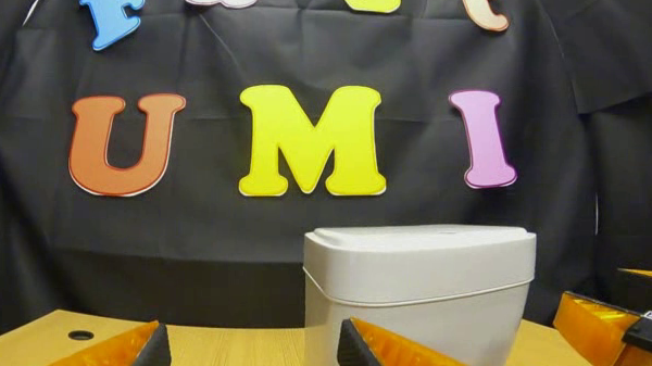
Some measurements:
Question: How far into the scene is the spot at (x=233, y=60), counting from the camera? Give it in centimeters. No need to be exact.
Answer: approx. 79 cm

Question: Is the camera more than 160 cm away from the spot at (x=245, y=63)? Reply YES or NO.
Answer: NO

Question: closer one? the spot at (x=513, y=184) / the spot at (x=104, y=116)
Answer: the spot at (x=104, y=116)

Question: From this vantage point, how far off is the spot at (x=292, y=149)? Give it in centimeters. No need to be exact.
Answer: approx. 78 cm

